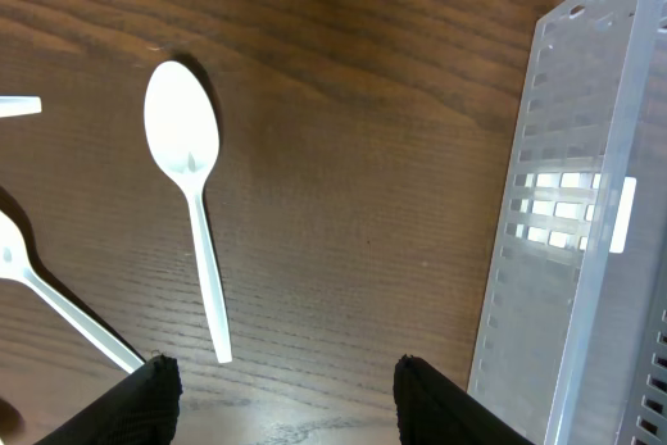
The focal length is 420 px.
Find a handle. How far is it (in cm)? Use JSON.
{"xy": [207, 262], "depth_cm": 23.9}
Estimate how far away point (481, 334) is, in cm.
24.9
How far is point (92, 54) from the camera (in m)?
0.221
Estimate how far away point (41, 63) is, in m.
0.220
